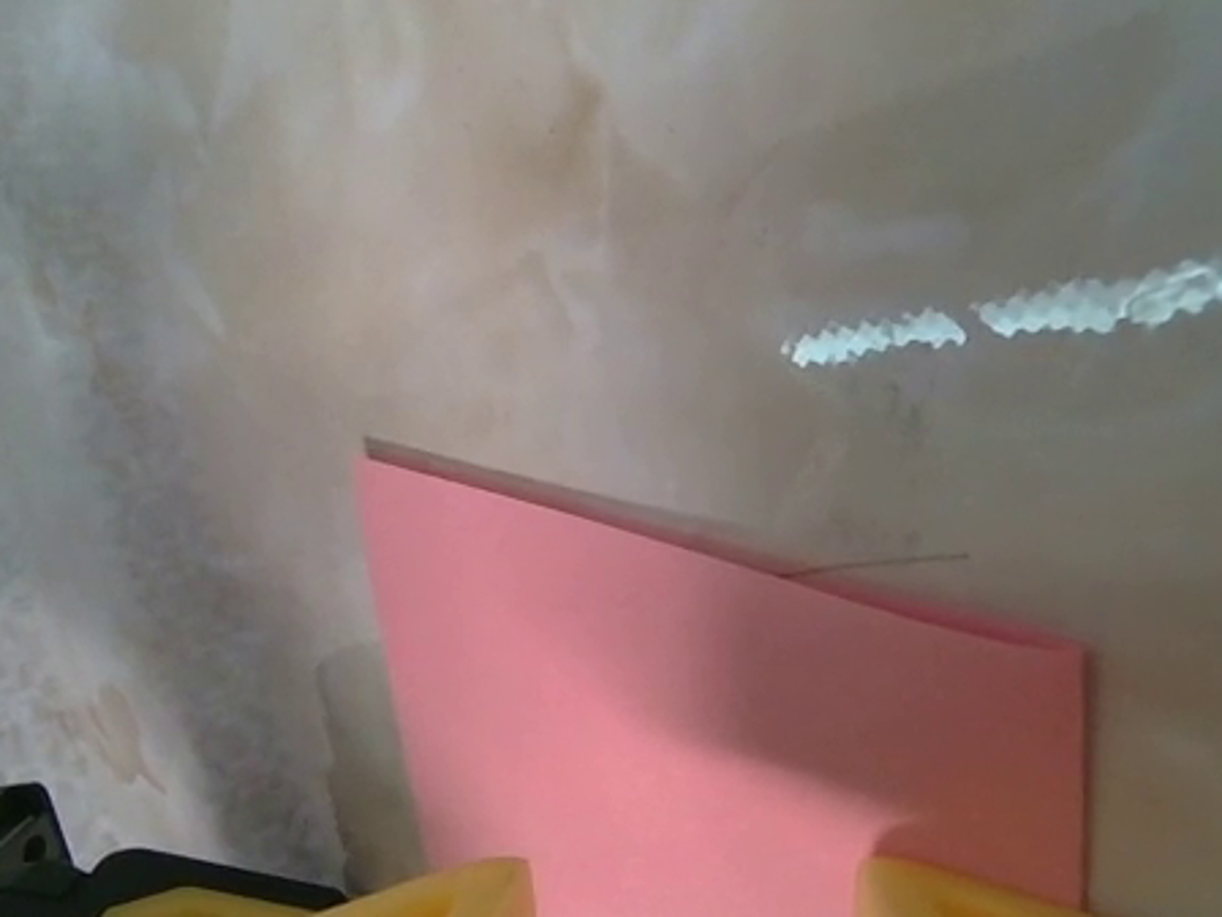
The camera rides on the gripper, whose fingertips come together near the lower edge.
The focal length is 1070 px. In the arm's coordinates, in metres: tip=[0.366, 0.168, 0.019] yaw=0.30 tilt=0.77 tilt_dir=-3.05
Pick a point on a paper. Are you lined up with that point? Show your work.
Paper: pixel (692, 711)
Where the gripper would land, going straight down: (765, 862)
Gap right in the picture ≈ -0.009 m
Gap up in the picture ≈ 0.012 m
Picture right, in the arm's axes = (cos(yaw), sin(yaw)) = (cos(0.30), sin(0.30)) = (0.955, 0.296)
Picture up, in the arm's axes = (-sin(yaw), cos(yaw)) = (-0.296, 0.955)
Move = gap right × picture right + gap up × picture up = -0.009 × (0.955, 0.296) + 0.012 × (-0.296, 0.955) = (-0.012, 0.009) m
Target = tip + move = (0.366, 0.168) + (-0.012, 0.009) = (0.354, 0.177) m
Length of the move = √((-0.012)² + 0.009²) = 0.015 m
Lined up (within 0.02 m)? 0.015 < 0.02, so yes
